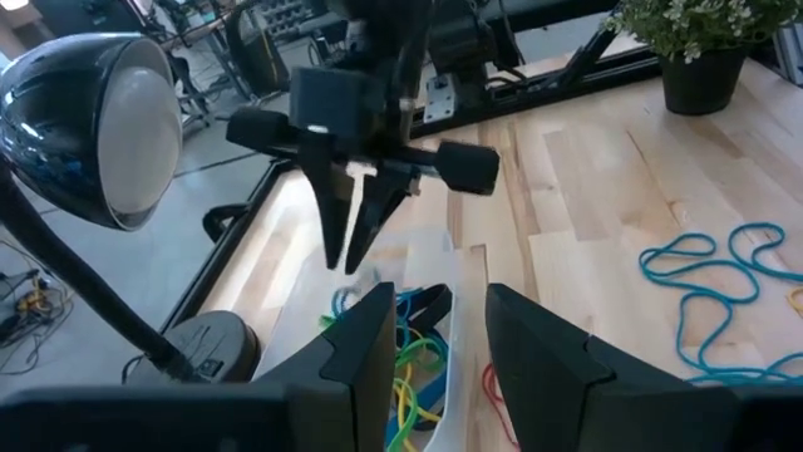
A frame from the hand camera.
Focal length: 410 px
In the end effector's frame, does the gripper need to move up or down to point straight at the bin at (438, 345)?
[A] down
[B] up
[A]
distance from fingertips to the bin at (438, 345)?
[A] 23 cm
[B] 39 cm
[A]
